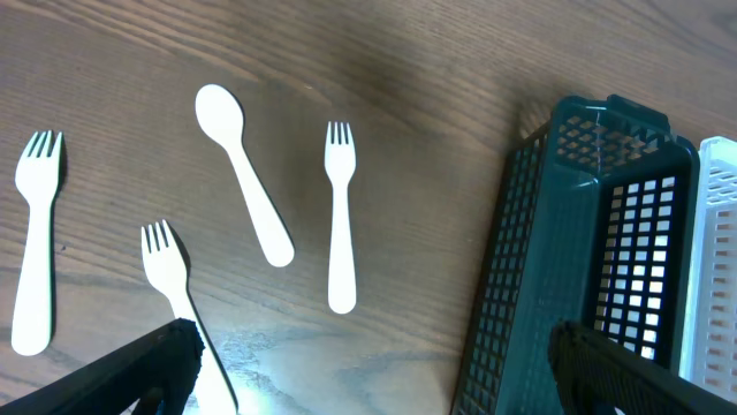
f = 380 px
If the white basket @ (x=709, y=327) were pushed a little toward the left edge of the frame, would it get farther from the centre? no
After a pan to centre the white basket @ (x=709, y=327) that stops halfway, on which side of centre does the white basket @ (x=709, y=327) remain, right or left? right
